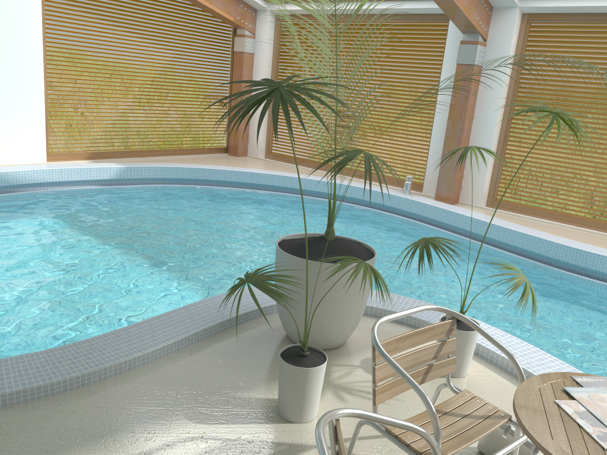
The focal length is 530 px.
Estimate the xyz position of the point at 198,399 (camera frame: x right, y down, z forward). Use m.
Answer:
(-0.56, 0.91, 2.78)

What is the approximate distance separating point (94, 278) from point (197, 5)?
6.96 m

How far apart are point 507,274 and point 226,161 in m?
8.43

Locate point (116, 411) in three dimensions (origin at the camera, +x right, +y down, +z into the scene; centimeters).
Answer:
(-93, 92, 262)

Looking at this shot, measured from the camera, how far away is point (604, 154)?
25.5 ft

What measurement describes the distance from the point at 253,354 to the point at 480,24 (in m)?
6.56

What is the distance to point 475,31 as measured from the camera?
781 centimetres

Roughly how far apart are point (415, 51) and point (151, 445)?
336 inches

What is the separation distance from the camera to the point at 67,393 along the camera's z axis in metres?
2.72

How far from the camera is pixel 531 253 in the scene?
6.88m

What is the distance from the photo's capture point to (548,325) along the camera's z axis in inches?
190

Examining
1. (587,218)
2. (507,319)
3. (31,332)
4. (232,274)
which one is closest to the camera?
(31,332)

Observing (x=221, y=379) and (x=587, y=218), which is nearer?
(x=221, y=379)

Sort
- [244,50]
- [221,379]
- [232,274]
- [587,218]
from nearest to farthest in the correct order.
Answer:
[221,379] → [232,274] → [587,218] → [244,50]

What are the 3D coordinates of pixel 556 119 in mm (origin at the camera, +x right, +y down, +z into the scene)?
(1458, -619, 3024)

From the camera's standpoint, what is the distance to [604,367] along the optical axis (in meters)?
4.13

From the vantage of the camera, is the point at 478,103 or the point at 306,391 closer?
the point at 306,391

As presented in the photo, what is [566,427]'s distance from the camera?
1611mm

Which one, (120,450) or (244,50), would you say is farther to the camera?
(244,50)

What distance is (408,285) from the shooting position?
5.50 meters

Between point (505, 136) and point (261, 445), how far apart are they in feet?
23.7

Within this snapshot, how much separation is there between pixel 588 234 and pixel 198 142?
38.9ft

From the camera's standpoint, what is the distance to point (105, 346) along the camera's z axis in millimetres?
3051
